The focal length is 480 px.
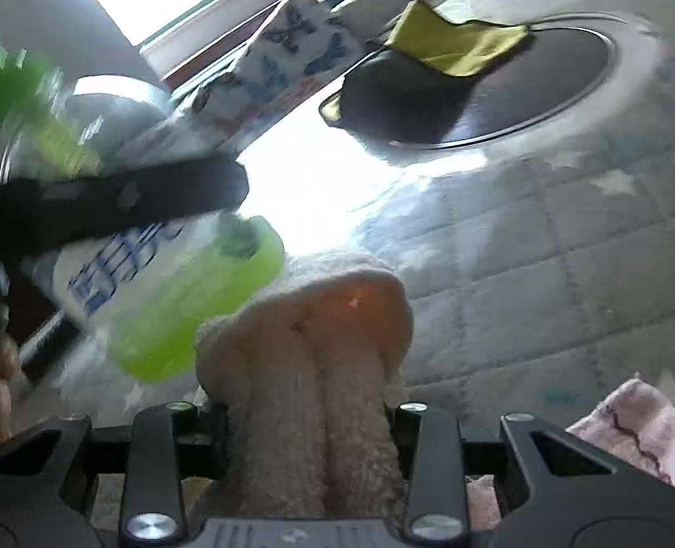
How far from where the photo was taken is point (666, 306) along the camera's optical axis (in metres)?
0.158

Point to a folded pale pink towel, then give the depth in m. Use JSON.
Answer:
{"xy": [314, 338], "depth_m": 0.108}

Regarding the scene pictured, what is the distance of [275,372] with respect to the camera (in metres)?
0.101

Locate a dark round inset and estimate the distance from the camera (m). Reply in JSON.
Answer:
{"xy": [490, 77], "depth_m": 0.412}

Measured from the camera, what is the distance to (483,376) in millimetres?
186

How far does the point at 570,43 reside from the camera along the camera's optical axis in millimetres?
386

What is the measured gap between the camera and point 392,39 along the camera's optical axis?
0.534m

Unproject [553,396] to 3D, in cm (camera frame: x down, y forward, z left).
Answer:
(4.5, 16.1, -8.0)

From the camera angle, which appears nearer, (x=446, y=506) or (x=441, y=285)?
(x=446, y=506)

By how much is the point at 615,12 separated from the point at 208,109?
165.8 centimetres

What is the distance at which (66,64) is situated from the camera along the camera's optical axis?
5.403ft

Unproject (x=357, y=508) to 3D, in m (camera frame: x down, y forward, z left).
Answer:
(0.043, 0.083, -0.004)

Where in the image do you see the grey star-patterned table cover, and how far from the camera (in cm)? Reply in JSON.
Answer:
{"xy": [621, 260], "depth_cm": 18.7}

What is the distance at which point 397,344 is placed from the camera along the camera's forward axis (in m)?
0.118

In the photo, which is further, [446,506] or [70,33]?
[70,33]

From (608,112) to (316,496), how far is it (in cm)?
29.8

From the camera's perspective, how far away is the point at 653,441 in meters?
0.100

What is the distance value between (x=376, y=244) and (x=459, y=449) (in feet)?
0.736

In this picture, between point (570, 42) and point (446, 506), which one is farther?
point (570, 42)

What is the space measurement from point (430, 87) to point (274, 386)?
39.9cm
